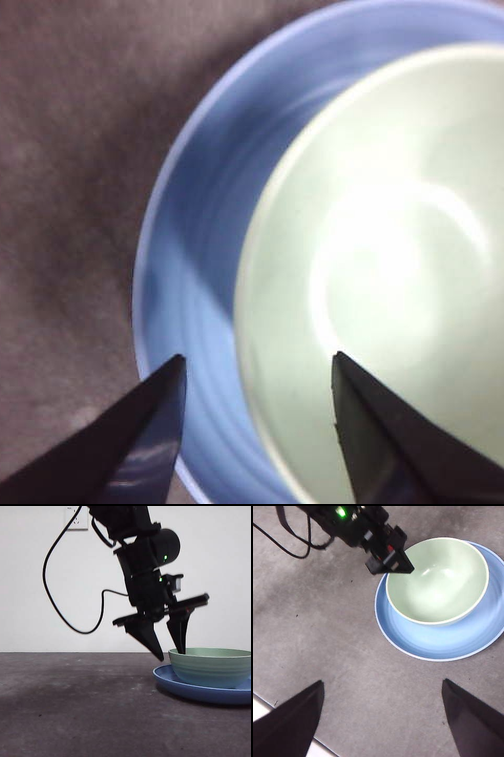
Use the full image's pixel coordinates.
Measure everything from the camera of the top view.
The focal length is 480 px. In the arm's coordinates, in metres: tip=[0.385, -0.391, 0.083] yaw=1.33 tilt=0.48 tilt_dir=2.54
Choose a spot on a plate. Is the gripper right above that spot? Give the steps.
Plate: at (189, 264)
Where the gripper would land: (264, 367)
Error right in the picture ~ -0.019 m
Error up in the picture ~ 0.029 m
Picture right, in the arm's axes = (cos(yaw), sin(yaw)) = (cos(1.33), sin(1.33)) = (0.238, 0.971)
Picture up, in the arm's axes = (-sin(yaw), cos(yaw)) = (-0.971, 0.238)
Move = error right * picture right + error up * picture up = -0.019 * (0.238, 0.971) + 0.029 * (-0.971, 0.238) = (-0.033, -0.012) m
New position = tip + move = (0.385, -0.391) + (-0.033, -0.012) = (0.352, -0.403) m
Length of the move = sqrt((-0.033)**2 + (-0.012)**2) = 0.035 m
Lined up (within 0.02 m)? 0.035 >= 0.02, so no
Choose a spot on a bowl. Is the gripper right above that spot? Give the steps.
Bowl: at (411, 272)
Where the gripper would land: (264, 367)
Error right in the picture ~ 0.065 m
Error up in the picture ~ 0.027 m
Picture right, in the arm's axes = (cos(yaw), sin(yaw)) = (cos(1.33), sin(1.33)) = (0.238, 0.971)
Picture up, in the arm's axes = (-sin(yaw), cos(yaw)) = (-0.971, 0.238)
Move = error right * picture right + error up * picture up = 0.065 * (0.238, 0.971) + 0.027 * (-0.971, 0.238) = (-0.011, 0.070) m
New position = tip + move = (0.385, -0.391) + (-0.011, 0.070) = (0.374, -0.321) m
Length of the move = sqrt((-0.011)**2 + 0.070**2) = 0.071 m
Lined up (within 0.02 m)? 0.071 >= 0.02, so no
